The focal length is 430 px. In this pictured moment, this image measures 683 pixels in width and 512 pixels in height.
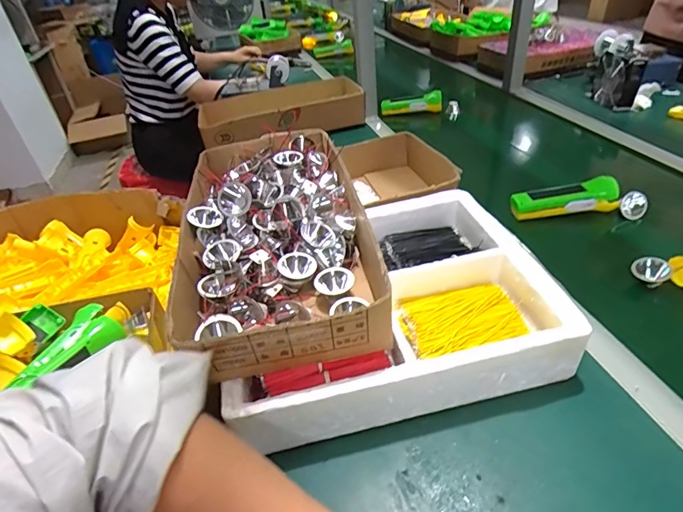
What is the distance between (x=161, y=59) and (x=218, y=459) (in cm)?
134.2

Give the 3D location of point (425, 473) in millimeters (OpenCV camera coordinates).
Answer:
(83, 213, 418)

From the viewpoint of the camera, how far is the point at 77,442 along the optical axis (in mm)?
249

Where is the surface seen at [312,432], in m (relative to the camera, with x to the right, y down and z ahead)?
(-0.030, 0.183, 0.443)

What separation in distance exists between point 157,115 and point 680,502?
162.3 cm

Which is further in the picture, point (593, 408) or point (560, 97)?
point (560, 97)

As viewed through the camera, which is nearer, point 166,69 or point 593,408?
point 593,408

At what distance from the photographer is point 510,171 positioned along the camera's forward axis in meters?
1.319

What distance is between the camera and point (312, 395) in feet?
1.350

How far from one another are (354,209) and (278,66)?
813 millimetres

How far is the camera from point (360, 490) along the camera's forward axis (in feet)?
1.357

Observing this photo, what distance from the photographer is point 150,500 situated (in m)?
0.266

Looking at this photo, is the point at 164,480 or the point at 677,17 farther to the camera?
the point at 677,17

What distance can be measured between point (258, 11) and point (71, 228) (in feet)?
5.141

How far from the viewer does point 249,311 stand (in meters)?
0.469

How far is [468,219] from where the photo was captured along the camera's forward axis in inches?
25.39

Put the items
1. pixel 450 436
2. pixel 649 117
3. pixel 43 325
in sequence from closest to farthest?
pixel 450 436 < pixel 43 325 < pixel 649 117

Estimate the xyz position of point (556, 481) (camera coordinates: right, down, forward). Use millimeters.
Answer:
(200, 210, 397)

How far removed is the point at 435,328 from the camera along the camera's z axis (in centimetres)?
50.4

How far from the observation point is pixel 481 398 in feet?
1.535

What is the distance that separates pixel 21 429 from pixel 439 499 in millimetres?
341

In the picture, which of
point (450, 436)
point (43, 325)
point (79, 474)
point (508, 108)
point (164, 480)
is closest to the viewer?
point (79, 474)

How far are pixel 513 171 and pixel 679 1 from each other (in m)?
0.688
